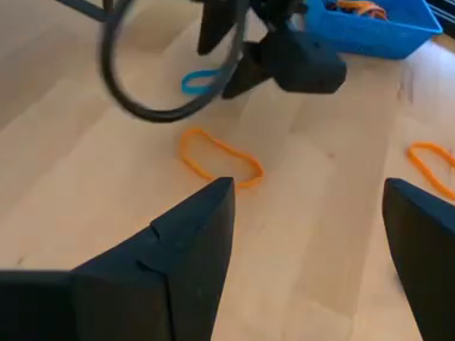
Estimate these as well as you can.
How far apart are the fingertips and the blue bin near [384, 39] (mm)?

I'd put it at 367 mm.

